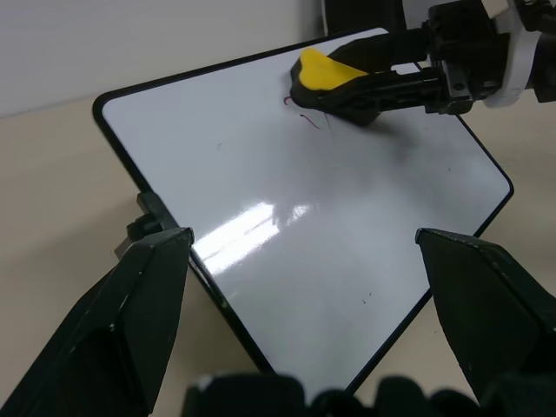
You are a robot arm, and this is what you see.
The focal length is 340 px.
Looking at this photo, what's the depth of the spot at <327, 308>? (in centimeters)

18.3 cm

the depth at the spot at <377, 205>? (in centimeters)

22.6 cm

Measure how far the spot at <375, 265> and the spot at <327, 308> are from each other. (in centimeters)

4.4 cm

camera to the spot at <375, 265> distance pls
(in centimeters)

20.6 cm

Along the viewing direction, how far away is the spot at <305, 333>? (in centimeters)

17.3 cm

